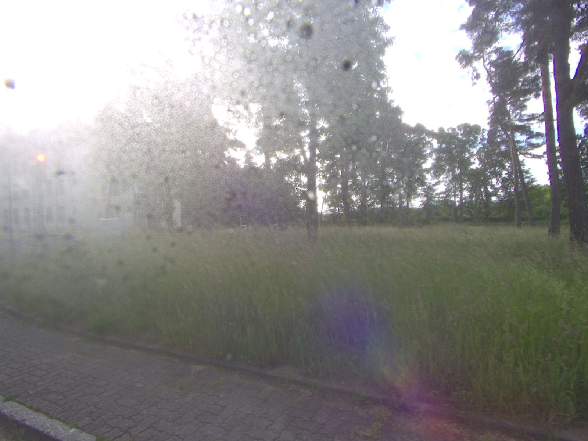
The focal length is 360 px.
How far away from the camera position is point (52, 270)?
649 cm

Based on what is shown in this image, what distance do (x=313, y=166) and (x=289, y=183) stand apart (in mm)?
2011

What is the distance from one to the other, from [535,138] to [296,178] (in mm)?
39374

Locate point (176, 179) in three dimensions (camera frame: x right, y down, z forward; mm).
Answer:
(-7883, -2658, 24045)

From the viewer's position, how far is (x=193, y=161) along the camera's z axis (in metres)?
27.9

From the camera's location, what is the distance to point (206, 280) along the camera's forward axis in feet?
15.3

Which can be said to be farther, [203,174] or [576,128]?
[203,174]

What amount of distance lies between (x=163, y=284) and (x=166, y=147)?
11014 mm

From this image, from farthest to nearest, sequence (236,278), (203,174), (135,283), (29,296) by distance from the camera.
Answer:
(203,174) → (29,296) → (135,283) → (236,278)

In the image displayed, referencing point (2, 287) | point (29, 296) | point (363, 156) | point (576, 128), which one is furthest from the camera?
point (363, 156)

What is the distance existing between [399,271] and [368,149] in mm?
15994

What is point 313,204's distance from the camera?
771 inches

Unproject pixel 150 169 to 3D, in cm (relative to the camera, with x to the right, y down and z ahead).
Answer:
(-678, -230, 1687)

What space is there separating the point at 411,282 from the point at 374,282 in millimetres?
611

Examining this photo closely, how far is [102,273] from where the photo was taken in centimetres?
612

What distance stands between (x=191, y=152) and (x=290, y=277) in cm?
2548

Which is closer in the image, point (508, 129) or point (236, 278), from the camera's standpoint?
point (236, 278)

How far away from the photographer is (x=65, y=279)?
19.6 ft

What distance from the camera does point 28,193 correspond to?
52720 mm

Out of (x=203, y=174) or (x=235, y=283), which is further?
(x=203, y=174)

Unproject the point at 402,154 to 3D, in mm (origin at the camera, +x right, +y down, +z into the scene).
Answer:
(14701, -8487, 49352)

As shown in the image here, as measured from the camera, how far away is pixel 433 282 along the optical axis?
385 centimetres

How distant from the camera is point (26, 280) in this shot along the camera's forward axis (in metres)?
6.98
